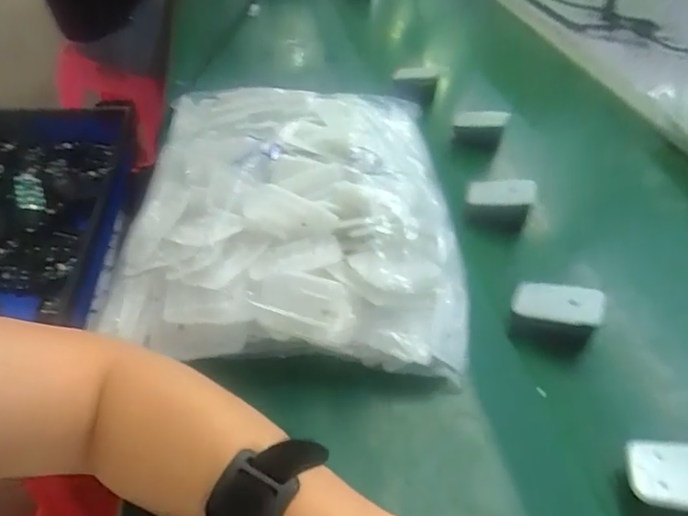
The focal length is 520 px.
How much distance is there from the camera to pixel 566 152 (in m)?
1.183

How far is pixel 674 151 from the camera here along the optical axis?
25.86 inches

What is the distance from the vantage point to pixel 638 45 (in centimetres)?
88.8

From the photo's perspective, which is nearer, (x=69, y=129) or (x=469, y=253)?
(x=469, y=253)

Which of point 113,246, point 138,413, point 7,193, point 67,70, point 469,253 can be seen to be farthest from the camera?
point 67,70

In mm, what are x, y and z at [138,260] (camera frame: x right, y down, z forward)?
(-153, 2, 389)

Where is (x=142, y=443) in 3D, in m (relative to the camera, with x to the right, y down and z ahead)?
(-0.097, 0.089, 0.254)

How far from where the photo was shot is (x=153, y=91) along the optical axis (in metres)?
1.290

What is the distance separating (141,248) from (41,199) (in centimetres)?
43.3

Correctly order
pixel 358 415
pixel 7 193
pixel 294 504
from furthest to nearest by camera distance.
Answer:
1. pixel 7 193
2. pixel 358 415
3. pixel 294 504

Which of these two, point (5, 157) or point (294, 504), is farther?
point (5, 157)

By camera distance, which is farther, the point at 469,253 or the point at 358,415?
the point at 469,253

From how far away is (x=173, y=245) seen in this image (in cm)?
38.4

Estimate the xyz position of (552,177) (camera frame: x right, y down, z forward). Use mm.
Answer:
(486, -187, 1220)

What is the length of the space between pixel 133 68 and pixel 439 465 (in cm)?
108.0

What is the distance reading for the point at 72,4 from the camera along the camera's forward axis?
3.456 feet

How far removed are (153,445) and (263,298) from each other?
0.432ft

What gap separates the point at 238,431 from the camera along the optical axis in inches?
10.26

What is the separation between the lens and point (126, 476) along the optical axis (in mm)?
264

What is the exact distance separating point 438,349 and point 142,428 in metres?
0.220

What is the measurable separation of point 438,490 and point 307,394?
0.366 ft

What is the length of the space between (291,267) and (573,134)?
0.963 meters

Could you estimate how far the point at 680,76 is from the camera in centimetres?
85.0
